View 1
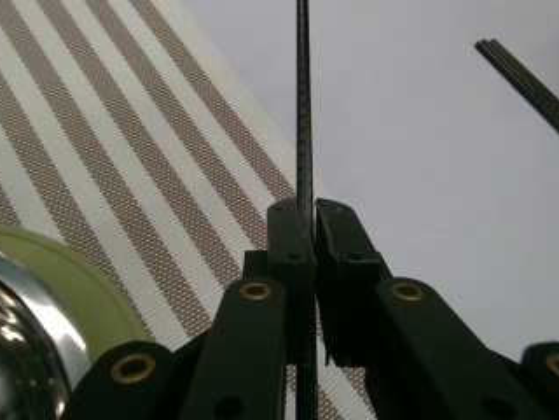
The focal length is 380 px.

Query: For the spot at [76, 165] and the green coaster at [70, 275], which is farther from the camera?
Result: Looks like the spot at [76, 165].
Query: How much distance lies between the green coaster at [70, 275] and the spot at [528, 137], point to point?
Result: Close to 27.1cm.
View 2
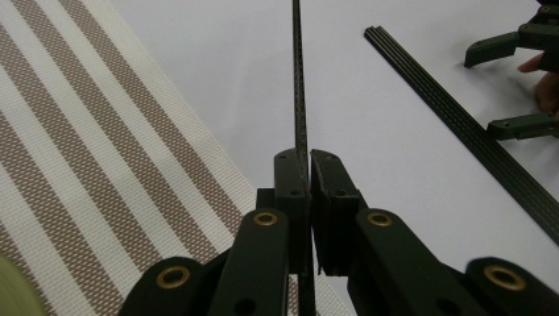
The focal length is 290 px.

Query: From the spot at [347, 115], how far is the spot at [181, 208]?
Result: Estimated: 13.1cm.
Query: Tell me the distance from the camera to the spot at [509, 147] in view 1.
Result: Maybe 23.7cm.
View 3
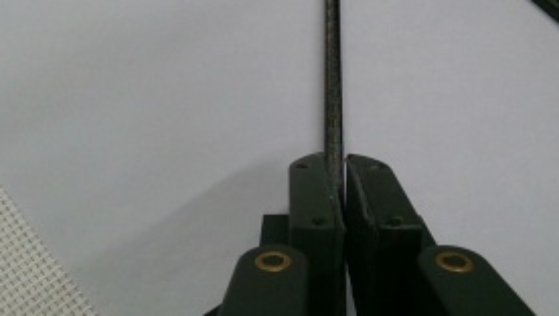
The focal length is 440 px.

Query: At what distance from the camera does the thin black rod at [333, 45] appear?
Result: 13.2cm or so.
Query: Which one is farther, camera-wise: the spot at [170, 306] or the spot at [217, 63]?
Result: The spot at [217, 63] is the farther one.
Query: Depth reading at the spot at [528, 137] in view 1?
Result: Approximately 24.5cm.
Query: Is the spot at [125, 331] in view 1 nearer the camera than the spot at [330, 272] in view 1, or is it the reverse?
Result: The spot at [330, 272] in view 1 is the nearer one.
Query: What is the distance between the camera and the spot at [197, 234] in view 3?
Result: Roughly 10.4cm.
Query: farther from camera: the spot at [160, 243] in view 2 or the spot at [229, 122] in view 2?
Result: The spot at [229, 122] in view 2 is farther.
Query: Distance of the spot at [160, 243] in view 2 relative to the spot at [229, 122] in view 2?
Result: Approximately 8.0cm.
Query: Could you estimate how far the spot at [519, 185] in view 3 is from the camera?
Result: It's roughly 12.2cm from the lens.
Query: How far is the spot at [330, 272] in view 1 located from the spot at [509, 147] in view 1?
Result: About 21.0cm, straight-line.
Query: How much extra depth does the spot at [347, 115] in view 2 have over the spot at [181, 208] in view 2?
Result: The spot at [347, 115] in view 2 is farther by 5.7cm.
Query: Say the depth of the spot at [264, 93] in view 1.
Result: Looks like 21.2cm.
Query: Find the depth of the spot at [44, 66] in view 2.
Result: About 16.2cm from the camera.
